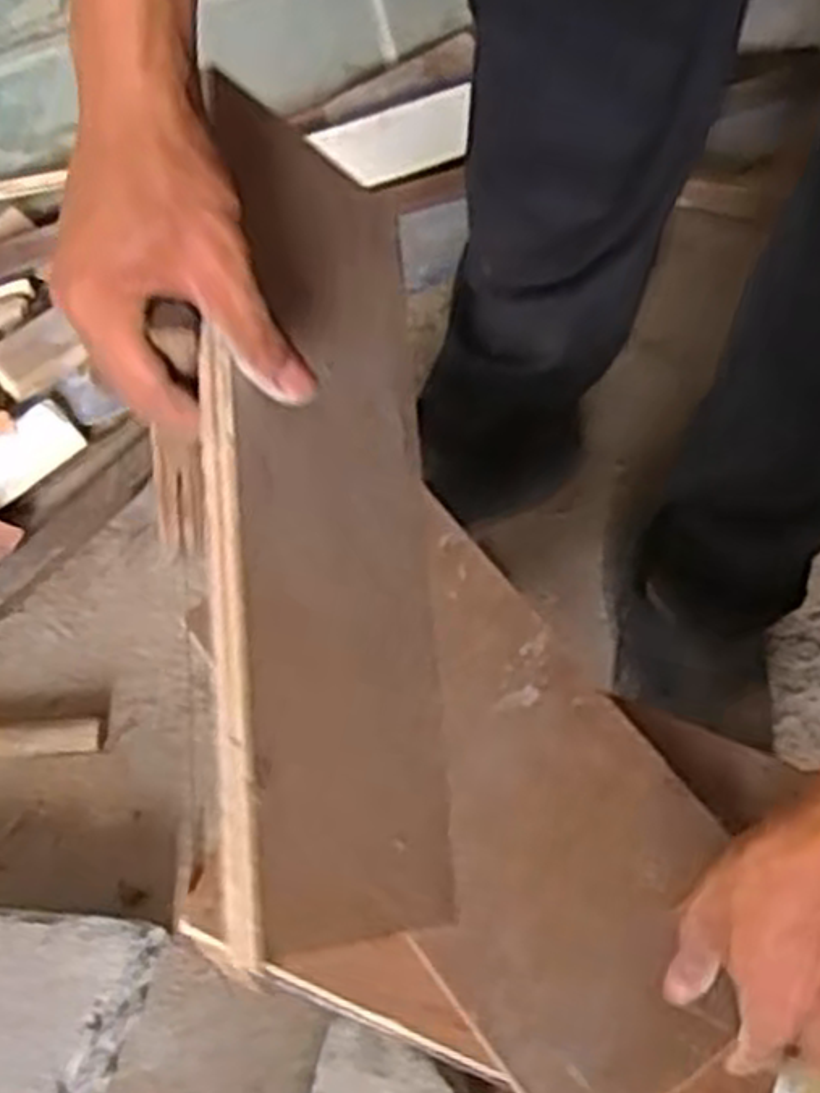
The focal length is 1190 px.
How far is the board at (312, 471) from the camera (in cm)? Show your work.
Opposite edges: (232, 79), (272, 966)
Physical size ≈ 37.4 cm
Size in pixels = √((272 − 232)² + (966 − 79)²) = 888 px
Distance from the camera = focal length × physical size / size in pixels = 1190 × 37.4 / 888 = 50.1 cm
